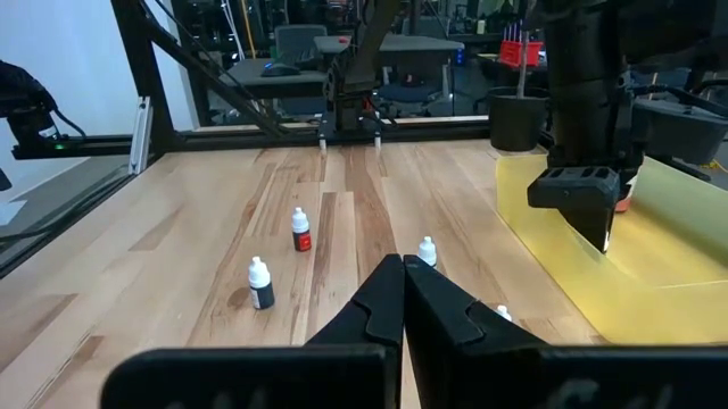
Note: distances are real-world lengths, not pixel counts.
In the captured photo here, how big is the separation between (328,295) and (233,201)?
10.05 inches

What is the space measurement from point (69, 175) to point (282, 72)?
666 millimetres

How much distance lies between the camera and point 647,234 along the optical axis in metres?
0.416

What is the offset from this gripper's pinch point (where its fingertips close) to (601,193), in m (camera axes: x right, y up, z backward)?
(0.144, 0.027, -0.132)

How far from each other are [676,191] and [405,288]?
0.481 m

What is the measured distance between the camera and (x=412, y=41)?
1393mm

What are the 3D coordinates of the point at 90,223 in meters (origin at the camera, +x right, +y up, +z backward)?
(-0.361, -0.023, -0.480)

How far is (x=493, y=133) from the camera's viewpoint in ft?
2.316

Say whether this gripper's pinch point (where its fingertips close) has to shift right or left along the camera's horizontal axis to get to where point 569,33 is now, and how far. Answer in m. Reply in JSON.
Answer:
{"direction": "right", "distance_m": 0.137}

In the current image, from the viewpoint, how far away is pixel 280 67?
3.775ft

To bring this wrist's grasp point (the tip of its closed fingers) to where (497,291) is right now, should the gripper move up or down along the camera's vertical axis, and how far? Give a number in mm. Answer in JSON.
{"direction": "down", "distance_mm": 59}

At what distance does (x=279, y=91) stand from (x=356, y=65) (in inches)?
18.52

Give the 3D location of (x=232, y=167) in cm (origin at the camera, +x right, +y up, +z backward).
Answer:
(-23.3, 6.7, -64.7)

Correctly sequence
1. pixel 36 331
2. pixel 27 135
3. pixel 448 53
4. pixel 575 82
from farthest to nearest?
pixel 448 53
pixel 27 135
pixel 36 331
pixel 575 82

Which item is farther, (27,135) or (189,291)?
(27,135)

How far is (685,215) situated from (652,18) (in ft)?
0.932

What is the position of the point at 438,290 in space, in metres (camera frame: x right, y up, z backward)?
(0.016, -0.018, -0.080)

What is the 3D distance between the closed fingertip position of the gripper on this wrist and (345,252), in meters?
0.295

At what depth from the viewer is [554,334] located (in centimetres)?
29.1

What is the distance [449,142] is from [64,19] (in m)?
2.019

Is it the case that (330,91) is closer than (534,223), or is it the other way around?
(534,223)

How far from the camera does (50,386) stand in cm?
26.2

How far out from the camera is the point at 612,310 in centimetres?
27.2

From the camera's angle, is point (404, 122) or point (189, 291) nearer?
point (189, 291)

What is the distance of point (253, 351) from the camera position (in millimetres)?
35

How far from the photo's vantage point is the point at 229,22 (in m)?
3.072

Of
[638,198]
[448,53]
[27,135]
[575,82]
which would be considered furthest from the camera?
[448,53]
